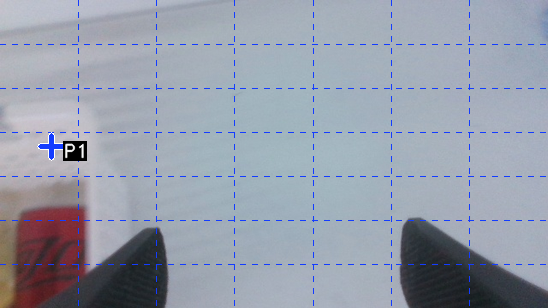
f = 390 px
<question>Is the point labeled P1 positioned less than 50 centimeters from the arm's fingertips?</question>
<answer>yes</answer>
